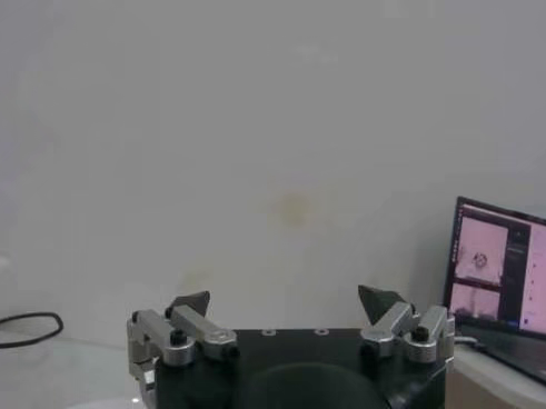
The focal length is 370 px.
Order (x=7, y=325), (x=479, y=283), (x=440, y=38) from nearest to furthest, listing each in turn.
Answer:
(x=7, y=325)
(x=479, y=283)
(x=440, y=38)

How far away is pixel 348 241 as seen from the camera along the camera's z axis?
750 millimetres

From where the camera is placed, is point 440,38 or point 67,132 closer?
point 67,132

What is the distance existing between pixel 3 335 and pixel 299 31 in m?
0.78

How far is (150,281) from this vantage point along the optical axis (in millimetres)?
682

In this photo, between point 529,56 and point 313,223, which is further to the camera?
point 529,56

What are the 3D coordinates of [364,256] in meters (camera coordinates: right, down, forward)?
(0.188, 0.107, 0.756)

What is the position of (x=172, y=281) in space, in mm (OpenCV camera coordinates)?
(-190, 146, 689)

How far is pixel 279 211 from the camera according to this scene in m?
0.73

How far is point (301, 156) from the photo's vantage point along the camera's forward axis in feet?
2.41

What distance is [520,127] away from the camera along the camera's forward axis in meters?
0.83

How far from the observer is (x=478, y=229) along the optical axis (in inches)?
28.19

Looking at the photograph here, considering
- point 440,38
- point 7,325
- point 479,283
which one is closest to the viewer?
point 7,325

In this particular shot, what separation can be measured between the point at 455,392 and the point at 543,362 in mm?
161

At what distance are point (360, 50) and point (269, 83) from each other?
0.21 metres

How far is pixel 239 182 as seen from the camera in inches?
28.08

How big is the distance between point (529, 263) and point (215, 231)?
25.03 inches

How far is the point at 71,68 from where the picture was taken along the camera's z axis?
66.5cm

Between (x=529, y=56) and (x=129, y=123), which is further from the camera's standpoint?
(x=529, y=56)

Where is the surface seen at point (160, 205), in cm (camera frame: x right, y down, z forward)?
(-21.2, 0.1, 68.7)

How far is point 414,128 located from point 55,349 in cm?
79.6

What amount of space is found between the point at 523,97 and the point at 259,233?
671 millimetres

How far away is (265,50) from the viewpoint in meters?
0.73
